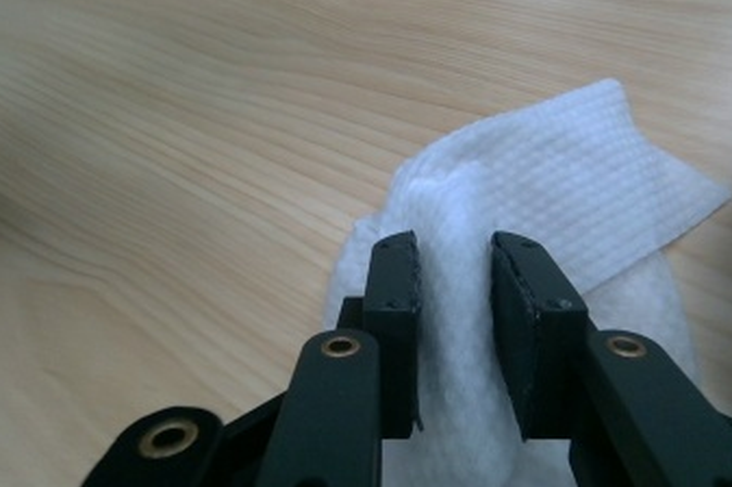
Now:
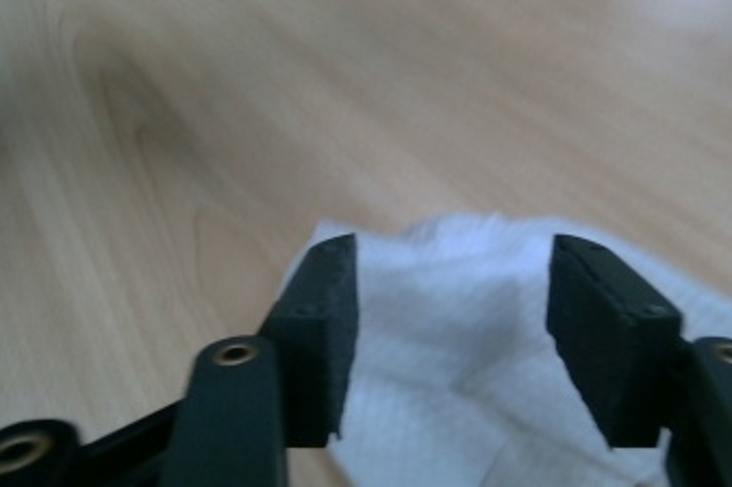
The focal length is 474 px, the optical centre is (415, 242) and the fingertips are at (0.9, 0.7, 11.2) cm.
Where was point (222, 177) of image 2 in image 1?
[45, 238]
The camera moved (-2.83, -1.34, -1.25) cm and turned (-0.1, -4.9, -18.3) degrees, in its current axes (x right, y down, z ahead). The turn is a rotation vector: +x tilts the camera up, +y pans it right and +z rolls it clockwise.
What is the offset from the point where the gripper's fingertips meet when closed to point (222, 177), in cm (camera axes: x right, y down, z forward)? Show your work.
In image 1: (45, 238)
Lens distortion: small
With the camera's turn undone = (45, 238) rotated by (0.1, 4.9, 18.3) degrees = (124, 134)
Shift in x = 124 - 222 = -98 px
Pixels from centre = 124 - 415 = -291 px
Depth = (focal length × move right - pixels from centre × move ahead) / shift = (474 × (-2.83) - (-291) × (-1.25)) / (-98) = (-1341.42 - 363.75) / (-98) = -1705.17 / (-98) = 17.4 cm
Right of the camera = (x - centre x) × depth / focal length = (222 - 415) × 17.4 / 474 = -7.1 cm
Down from the camera = (y - centre y) × depth / focal length = (177 - 242) × 17.4 / 474 = -2.4 cm
From the fingertips = (right, down, depth) - fingertips = (-7.1, -2.4, 17.4) - (0.9, 0.7, 11.2) = (-8.0, -3.1, 6.2) cm
If I closed now, would that point be between the fingertips? no
